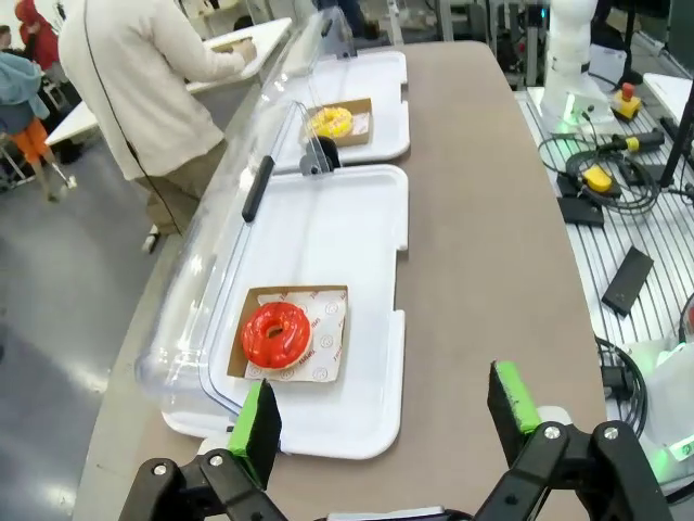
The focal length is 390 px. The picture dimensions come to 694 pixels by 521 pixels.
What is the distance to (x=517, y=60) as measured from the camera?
2264 mm

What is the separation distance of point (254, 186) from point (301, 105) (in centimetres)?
21.1

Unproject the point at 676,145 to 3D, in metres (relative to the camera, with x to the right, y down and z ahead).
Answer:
(0.621, -0.225, 0.523)

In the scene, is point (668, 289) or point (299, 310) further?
point (668, 289)

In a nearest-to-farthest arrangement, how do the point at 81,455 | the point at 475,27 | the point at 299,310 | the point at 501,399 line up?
the point at 501,399 → the point at 299,310 → the point at 81,455 → the point at 475,27

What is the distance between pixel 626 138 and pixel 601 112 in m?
0.12

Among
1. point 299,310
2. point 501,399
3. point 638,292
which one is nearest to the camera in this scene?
point 501,399

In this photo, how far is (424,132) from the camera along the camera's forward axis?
0.72m

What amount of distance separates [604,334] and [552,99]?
0.65 m

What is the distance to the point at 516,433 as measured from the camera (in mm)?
95

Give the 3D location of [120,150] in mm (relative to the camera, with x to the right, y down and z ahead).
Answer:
(-611, -312, 915)

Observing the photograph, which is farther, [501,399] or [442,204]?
[442,204]

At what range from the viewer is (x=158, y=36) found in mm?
718

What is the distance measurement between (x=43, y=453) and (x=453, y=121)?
218.2 cm

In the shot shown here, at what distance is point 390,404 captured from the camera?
41.1 cm

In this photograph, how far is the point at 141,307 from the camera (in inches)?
70.19

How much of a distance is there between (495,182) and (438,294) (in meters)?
0.24

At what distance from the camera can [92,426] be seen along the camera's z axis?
4.640 feet

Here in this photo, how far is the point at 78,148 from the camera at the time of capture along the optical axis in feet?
10.57

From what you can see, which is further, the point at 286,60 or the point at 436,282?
the point at 286,60

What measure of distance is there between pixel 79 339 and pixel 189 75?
1.62 metres

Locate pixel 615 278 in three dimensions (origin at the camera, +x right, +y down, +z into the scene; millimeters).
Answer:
(491, 24, 598)

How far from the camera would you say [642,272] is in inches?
23.05
